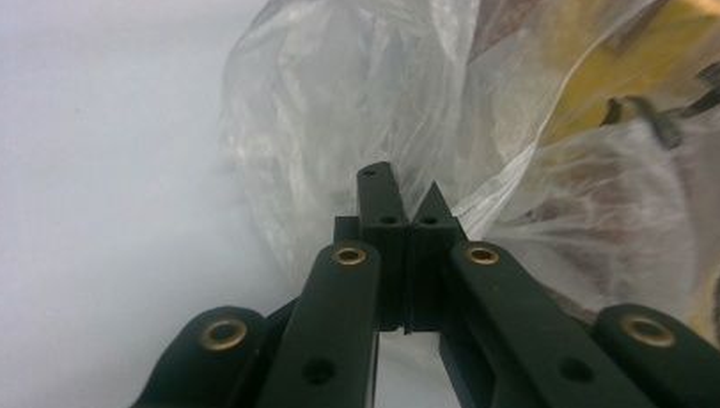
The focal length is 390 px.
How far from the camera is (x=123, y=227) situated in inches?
5.71

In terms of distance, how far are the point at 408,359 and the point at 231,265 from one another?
7.3 cm

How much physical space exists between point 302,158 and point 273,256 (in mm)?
41

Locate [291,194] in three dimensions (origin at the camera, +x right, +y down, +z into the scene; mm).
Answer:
(-28, -4, 158)

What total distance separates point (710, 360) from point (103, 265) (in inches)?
6.35

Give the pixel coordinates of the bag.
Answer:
(344,102)

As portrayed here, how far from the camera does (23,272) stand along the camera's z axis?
0.128 m

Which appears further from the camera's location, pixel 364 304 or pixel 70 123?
pixel 70 123

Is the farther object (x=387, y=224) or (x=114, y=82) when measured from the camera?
(x=114, y=82)

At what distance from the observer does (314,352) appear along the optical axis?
54mm

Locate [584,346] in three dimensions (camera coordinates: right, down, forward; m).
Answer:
(0.031, 0.020, 0.053)

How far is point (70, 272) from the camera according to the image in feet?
0.430

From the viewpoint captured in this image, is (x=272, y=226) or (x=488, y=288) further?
(x=272, y=226)

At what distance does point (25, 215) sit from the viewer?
14.0 cm

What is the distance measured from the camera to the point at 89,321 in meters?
0.123

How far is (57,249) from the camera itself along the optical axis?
0.443 feet

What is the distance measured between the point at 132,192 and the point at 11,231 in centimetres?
3.9

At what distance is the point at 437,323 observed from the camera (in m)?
0.085
